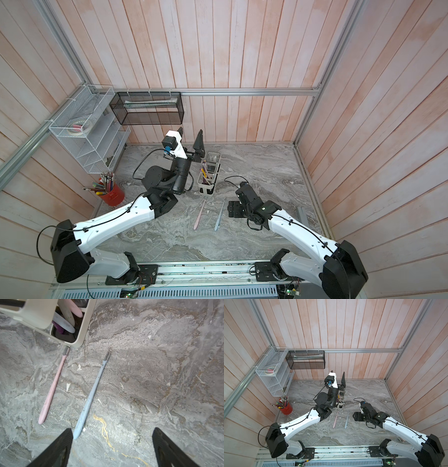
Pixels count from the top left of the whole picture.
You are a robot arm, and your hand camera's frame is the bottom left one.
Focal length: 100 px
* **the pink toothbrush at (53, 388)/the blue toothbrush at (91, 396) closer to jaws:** blue toothbrush
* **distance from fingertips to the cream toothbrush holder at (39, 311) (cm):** 16.9
